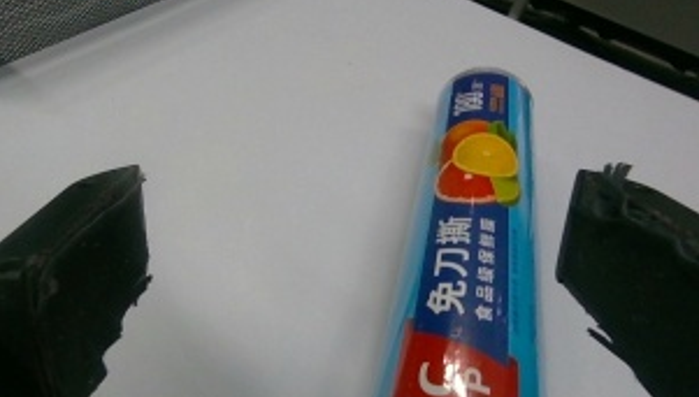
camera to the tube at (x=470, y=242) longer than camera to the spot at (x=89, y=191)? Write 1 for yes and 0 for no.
1
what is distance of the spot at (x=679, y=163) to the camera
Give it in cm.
It's 40.1 centimetres away.
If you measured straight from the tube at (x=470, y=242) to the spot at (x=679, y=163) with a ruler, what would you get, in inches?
Somewhere around 10.9 inches.
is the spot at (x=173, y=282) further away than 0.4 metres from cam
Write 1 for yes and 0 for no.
0
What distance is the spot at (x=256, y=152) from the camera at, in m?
The camera is 0.299 metres from the spot at (x=256, y=152).
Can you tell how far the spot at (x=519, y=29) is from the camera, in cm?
It's 50.4 centimetres away.
